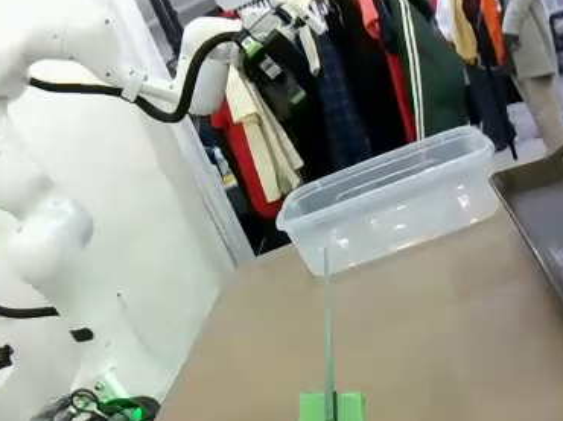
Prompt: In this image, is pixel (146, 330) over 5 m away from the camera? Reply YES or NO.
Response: NO

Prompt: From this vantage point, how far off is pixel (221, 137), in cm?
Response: about 225.4 cm

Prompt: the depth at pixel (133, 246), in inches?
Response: about 80.5 in

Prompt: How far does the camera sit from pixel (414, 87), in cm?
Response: about 175.6 cm

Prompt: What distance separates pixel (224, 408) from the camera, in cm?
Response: about 56.1 cm

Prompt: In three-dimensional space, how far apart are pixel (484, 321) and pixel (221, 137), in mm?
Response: about 1847 mm

